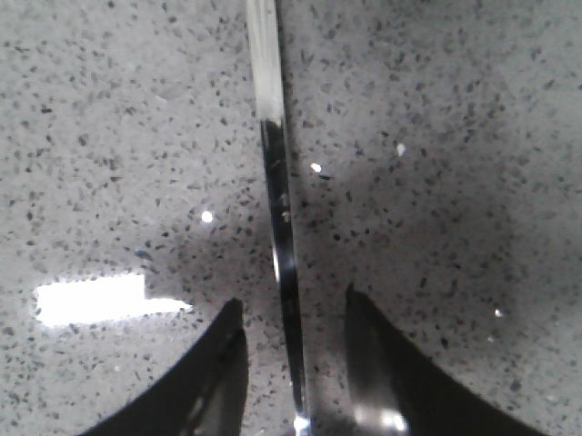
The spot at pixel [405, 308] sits 5.6 in from the camera.
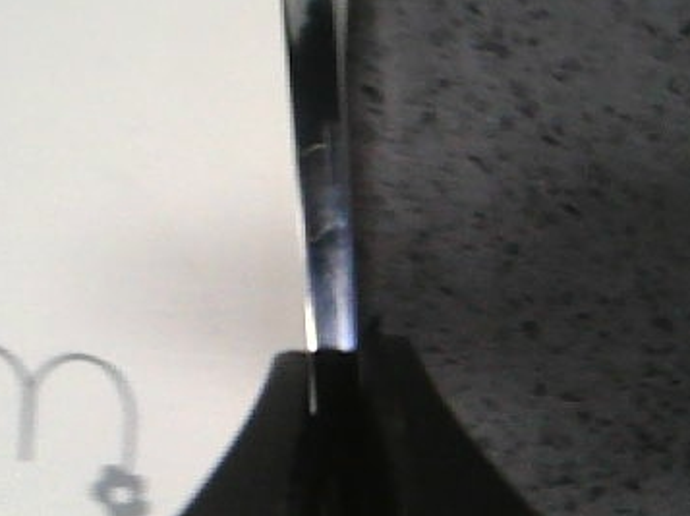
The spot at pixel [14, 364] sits 7.9 in from the camera.
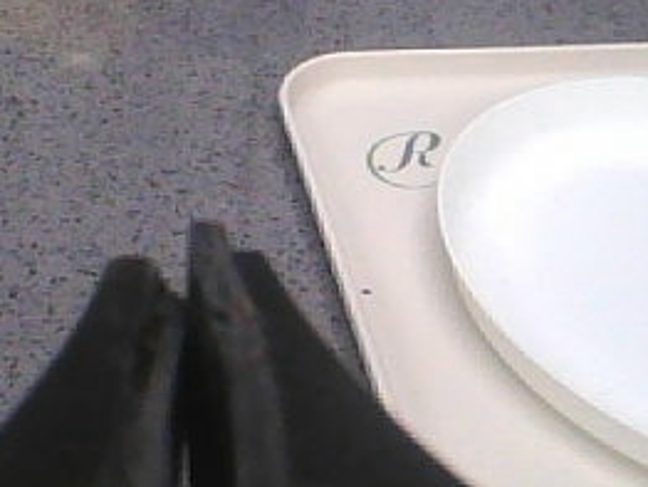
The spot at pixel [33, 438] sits 3.4 in from the camera.
